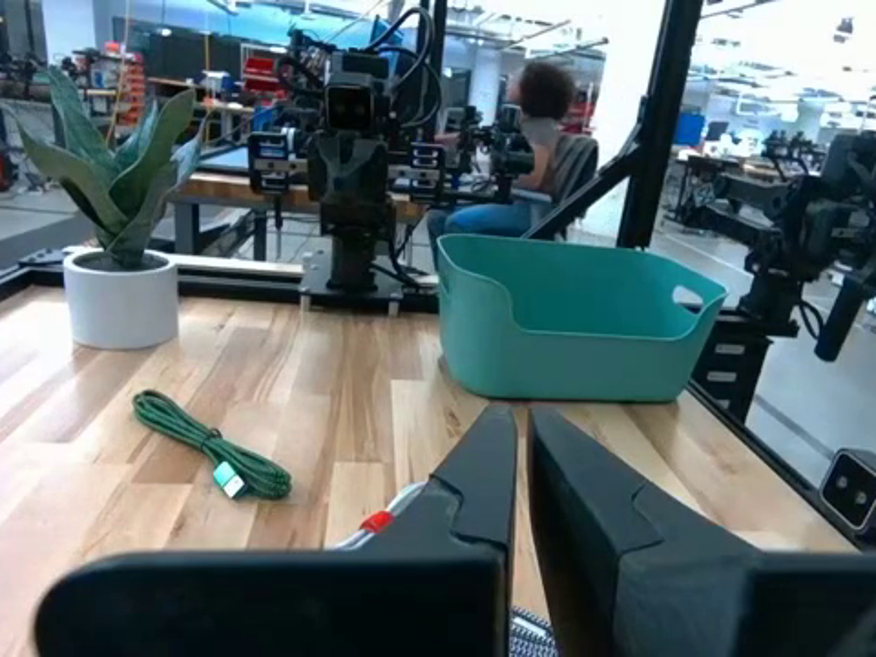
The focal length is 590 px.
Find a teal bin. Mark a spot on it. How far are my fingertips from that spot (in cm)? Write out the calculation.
Where the fingertips would meet: pixel (535, 436), depth ≈ 11.0 cm
Teal bin: pixel (612, 344), depth ≈ 54.9 cm
Ahead = object depth − fingertip depth = 54.9 − 11.0 = 43.9 cm
Right of the fingertips ≈ 11.2 cm
Down from the fingertips ≈ -0.9 cm
Straight-line distance = √(ahead² + right² + down²) = √(43.9² + 11.2² + (-0.9)²) = 45.3 cm
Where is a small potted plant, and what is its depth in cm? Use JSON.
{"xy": [117, 181], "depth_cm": 50.9}
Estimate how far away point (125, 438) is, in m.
0.423
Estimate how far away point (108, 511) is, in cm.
35.2
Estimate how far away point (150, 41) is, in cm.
447.7
